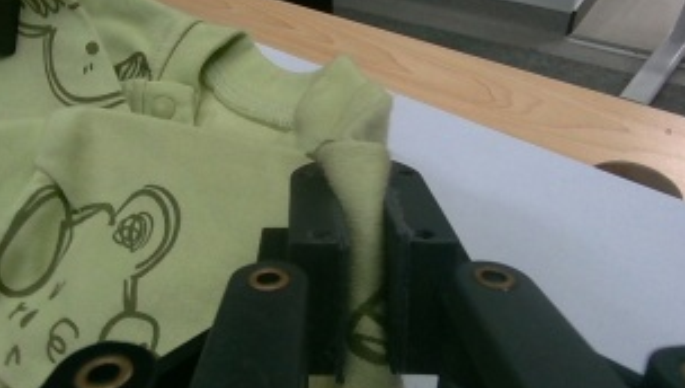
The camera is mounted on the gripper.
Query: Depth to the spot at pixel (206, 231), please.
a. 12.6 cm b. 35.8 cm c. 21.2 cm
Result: a
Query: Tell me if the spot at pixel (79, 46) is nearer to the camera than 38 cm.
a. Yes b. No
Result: a
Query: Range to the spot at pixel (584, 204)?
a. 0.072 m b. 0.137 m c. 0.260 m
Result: c
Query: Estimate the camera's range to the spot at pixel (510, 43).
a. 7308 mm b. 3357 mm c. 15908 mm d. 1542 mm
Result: d
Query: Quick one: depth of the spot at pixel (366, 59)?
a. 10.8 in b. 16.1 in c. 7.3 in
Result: b
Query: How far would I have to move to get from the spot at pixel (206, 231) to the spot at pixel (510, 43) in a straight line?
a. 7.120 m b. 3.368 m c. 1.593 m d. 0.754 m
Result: c
